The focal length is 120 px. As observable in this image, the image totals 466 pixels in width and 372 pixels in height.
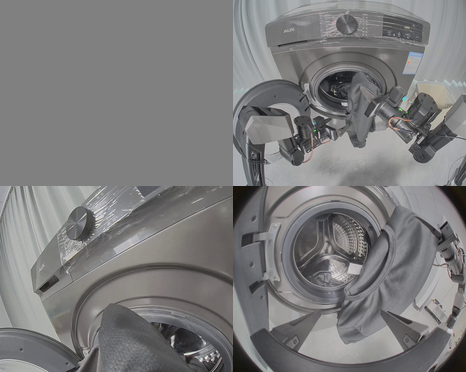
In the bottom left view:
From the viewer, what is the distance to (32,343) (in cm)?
23.8

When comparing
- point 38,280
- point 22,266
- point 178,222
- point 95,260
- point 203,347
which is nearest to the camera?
point 178,222

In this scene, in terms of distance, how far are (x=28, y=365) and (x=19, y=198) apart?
2.145m

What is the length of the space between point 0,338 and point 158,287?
15.34 inches

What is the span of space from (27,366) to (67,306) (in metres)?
0.212

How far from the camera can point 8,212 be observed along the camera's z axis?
153.5cm

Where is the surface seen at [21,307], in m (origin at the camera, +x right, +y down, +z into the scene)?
(-1.771, 0.530, 1.787)

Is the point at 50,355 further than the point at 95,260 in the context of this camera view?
Yes

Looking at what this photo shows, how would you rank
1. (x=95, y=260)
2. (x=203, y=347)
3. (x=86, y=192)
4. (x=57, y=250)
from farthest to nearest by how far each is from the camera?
(x=86, y=192), (x=203, y=347), (x=57, y=250), (x=95, y=260)

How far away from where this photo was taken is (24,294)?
1.591 meters

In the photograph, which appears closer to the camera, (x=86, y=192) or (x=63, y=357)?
(x=63, y=357)

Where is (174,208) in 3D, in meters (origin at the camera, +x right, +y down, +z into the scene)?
(0.071, -0.084, 0.125)

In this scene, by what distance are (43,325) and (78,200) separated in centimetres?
159.9

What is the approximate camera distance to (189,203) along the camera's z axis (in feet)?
0.380

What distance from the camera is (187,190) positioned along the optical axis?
11.1 centimetres

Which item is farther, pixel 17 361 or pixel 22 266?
pixel 22 266

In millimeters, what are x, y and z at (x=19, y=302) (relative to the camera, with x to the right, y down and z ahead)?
(-1764, 418, 1760)

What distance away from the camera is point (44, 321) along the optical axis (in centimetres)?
137.7

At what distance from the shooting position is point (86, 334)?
0.282m

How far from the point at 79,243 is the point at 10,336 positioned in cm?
29.7

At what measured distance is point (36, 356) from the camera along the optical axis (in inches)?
9.15

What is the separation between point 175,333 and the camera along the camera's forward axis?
1.574 feet

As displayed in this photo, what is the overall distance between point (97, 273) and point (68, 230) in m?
0.096
